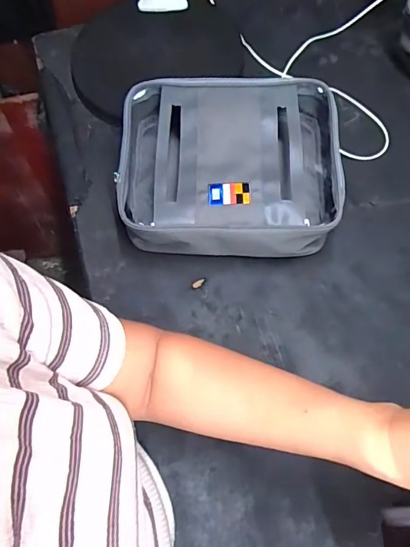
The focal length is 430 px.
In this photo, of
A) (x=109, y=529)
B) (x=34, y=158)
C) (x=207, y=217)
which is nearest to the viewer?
(x=109, y=529)

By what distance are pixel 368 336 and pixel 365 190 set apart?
0.22 m

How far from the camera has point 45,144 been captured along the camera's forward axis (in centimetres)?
101.9

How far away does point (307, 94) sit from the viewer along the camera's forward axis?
57.6 centimetres

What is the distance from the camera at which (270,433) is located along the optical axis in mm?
307

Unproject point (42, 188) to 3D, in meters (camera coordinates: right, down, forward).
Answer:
(-0.442, -0.231, 1.178)

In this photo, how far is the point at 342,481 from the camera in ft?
1.42

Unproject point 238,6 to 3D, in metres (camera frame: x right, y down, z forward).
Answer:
(0.060, -0.477, 0.773)

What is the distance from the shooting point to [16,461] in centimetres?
21.8

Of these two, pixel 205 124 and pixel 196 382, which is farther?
pixel 205 124

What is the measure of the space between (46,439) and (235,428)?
142 mm

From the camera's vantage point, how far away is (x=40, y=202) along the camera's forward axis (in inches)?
48.34

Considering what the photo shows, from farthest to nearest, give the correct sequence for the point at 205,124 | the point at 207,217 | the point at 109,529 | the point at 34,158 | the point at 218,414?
the point at 34,158, the point at 205,124, the point at 207,217, the point at 218,414, the point at 109,529

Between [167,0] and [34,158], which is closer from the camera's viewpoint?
[167,0]

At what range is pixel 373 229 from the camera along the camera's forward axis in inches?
22.94

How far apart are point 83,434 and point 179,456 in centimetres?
23.0

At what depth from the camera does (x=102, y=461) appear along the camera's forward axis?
26.8cm

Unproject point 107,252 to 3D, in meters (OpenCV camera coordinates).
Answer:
(-0.130, -0.028, 0.577)

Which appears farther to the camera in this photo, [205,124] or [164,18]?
[164,18]

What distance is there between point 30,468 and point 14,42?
1.52 metres

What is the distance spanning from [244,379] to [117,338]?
10.0 cm

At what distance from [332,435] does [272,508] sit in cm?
20.9

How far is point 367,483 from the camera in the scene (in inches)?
16.63
